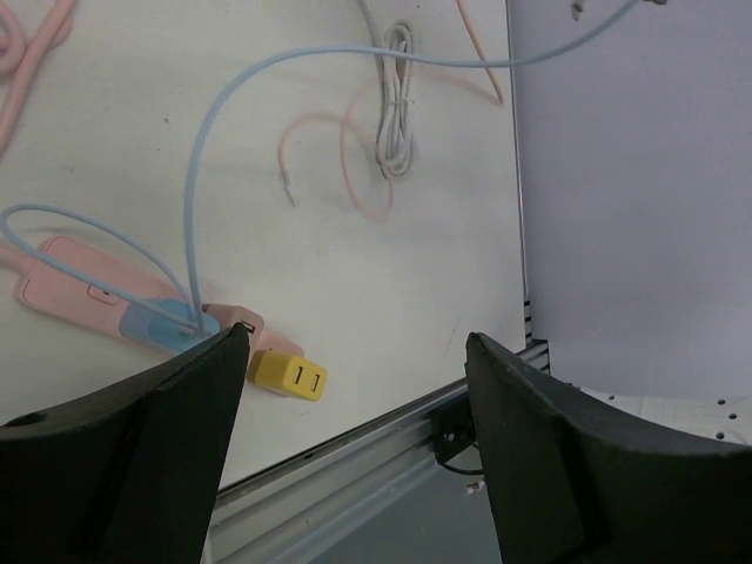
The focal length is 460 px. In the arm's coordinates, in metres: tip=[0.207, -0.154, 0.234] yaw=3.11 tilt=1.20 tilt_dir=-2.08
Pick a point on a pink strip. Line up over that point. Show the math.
Pink strip: pixel (71, 288)
Going straight down, the gripper lands at: (132, 331)
Offset right in the picture ≈ -0.026 m
Offset up in the picture ≈ 0.024 m
Picture right, in the arm's axes = (cos(yaw), sin(yaw)) = (cos(3.11), sin(3.11)) = (-1.000, 0.032)
Picture up, in the arm's axes = (-sin(yaw), cos(yaw)) = (-0.032, -1.000)
Move = offset right * picture right + offset up * picture up = -0.026 * (-1.000, 0.032) + 0.024 * (-0.032, -1.000) = (0.025, -0.025) m
Goal = tip + move = (0.207, -0.154) + (0.025, -0.025) = (0.232, -0.179) m
Length of the move = sqrt(0.025^2 + (-0.025)^2) = 0.035 m
Already lined up (within 0.02 m)? 0.035 >= 0.02, so no
